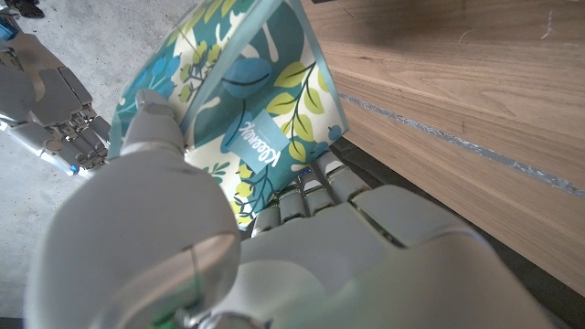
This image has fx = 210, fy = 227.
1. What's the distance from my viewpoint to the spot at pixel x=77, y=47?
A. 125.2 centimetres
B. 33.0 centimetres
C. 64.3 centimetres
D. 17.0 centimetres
C.
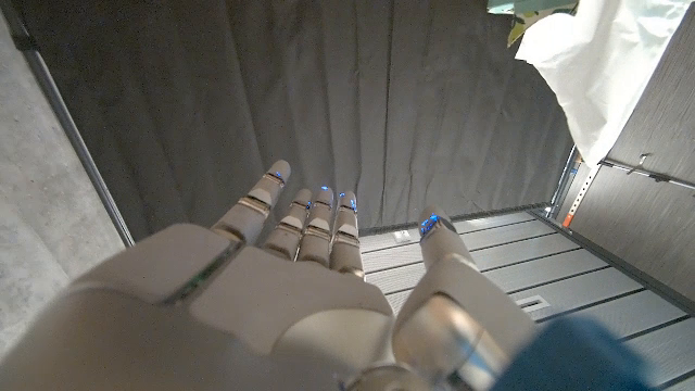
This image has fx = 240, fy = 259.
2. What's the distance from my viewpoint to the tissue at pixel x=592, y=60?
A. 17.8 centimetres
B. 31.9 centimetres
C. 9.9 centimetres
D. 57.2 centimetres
A.
